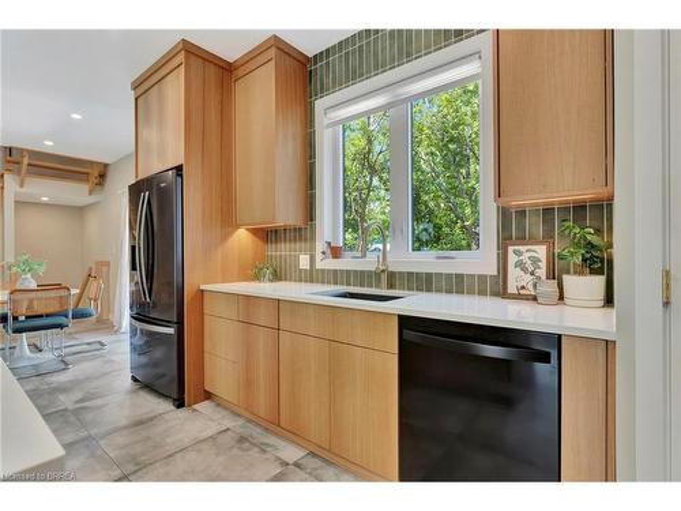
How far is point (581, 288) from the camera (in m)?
1.352
